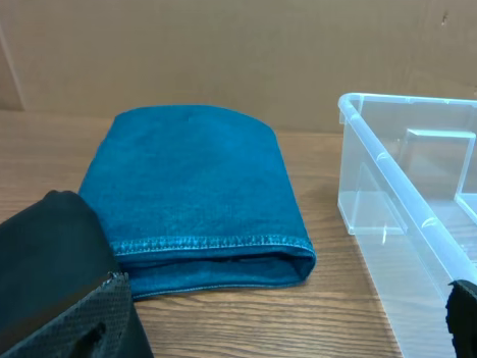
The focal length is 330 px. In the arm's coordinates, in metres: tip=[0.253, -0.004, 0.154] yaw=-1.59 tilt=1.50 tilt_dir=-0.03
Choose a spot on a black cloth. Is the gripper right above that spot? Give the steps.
Black cloth: at (29, 302)
Going straight down, the gripper lands: below the picture
Gap right in the picture ≈ -0.147 m
Gap up in the picture ≈ 0.067 m
Picture right, in the arm's axes = (cos(yaw), sin(yaw)) = (cos(-1.59), sin(-1.59)) = (-0.019, -1.000)
Picture up, in the arm's axes = (-sin(yaw), cos(yaw)) = (1.000, -0.019)
Move = gap right × picture right + gap up × picture up = -0.147 × (-0.019, -1.000) + 0.067 × (1.000, -0.019) = (0.070, 0.146) m
New position = tip + move = (0.253, -0.004) + (0.070, 0.146) = (0.323, 0.142) m
Length of the move = √(0.070² + 0.146²) = 0.162 m
Lined up (within 0.02 m)? 0.162 ≥ 0.02, so no
